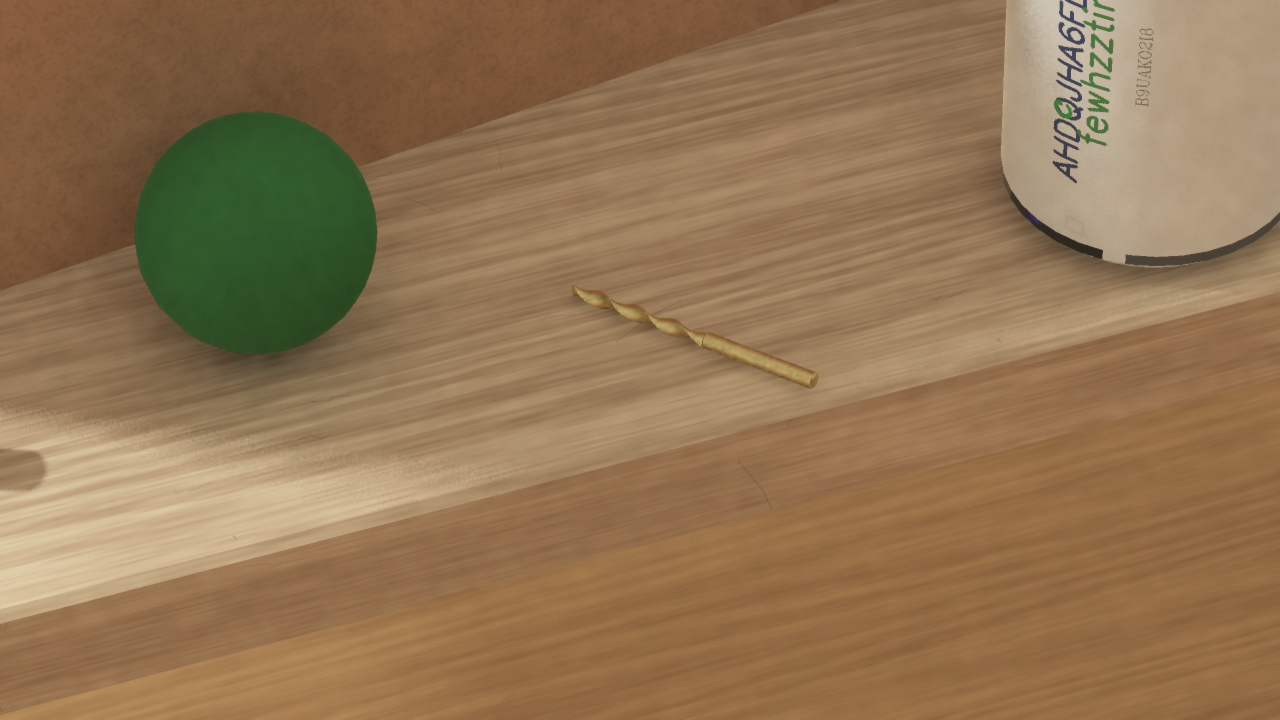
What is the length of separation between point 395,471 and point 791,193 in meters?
0.118

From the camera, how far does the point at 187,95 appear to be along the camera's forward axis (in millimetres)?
925

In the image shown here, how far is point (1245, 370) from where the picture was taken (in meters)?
0.939

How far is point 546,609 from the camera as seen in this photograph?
6.838ft

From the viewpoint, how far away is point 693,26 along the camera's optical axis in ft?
3.220

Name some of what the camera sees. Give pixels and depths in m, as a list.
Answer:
- ball (255,232): 0.883 m

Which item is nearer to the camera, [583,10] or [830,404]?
[830,404]

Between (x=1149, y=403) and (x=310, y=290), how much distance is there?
0.185 meters

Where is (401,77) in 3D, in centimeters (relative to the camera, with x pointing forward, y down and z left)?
(95.0, -6.2, 5.2)

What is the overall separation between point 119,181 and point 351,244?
66 millimetres

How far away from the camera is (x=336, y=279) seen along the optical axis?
0.893m

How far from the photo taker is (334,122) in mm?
949

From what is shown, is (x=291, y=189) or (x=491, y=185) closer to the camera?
(x=291, y=189)

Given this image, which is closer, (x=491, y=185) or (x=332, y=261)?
(x=332, y=261)

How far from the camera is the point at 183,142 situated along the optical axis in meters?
0.899

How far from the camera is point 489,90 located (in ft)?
3.165

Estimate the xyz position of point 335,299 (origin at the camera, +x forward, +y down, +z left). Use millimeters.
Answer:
(897, -12, 63)

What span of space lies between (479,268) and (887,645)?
3.758 ft
